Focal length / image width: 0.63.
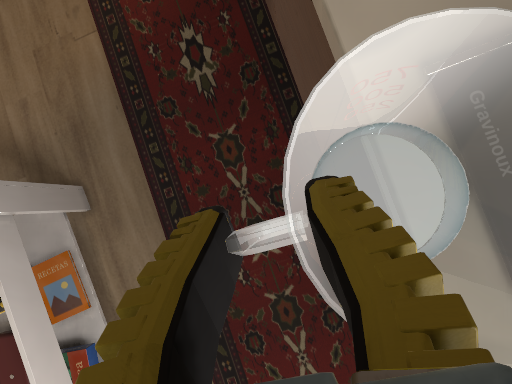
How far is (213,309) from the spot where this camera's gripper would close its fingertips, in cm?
4.3

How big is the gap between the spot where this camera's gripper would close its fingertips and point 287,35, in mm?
807

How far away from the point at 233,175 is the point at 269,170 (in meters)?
0.135

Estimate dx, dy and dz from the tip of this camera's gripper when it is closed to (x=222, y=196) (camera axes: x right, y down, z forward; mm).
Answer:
(-131, 2, 1083)

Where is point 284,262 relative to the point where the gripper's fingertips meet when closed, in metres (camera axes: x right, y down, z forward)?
(0.096, 0.239, 1.041)

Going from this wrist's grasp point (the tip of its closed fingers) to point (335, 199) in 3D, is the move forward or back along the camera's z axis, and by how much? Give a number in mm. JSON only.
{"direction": "back", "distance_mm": 27}

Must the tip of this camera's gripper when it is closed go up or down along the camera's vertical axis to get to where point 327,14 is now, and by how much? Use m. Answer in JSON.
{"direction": "up", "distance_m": 0.175}

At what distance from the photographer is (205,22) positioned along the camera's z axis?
4.110 feet

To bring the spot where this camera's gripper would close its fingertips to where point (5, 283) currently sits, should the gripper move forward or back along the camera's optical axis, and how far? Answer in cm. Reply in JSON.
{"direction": "forward", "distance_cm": 72.8}

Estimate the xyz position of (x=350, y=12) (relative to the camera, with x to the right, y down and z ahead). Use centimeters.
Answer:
(8.4, -15.9, 29.1)

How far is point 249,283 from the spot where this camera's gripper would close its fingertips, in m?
1.105

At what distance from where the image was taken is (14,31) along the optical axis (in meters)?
1.383

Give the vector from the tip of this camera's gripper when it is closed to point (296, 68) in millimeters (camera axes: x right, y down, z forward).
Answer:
(104, -351, 753)

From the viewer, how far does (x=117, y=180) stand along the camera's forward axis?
129.2 centimetres

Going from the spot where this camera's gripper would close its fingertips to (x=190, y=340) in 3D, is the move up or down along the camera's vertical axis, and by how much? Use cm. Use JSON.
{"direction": "down", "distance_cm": 2.6}

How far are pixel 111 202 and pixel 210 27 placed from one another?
2.553 ft

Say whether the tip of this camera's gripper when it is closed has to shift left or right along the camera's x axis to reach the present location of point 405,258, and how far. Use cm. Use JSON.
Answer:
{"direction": "right", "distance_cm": 2.9}

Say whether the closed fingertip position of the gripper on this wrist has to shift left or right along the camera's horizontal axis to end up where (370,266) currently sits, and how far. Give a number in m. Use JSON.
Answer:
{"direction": "right", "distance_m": 0.021}

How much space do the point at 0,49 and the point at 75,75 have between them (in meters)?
0.377

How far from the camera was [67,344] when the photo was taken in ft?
3.860
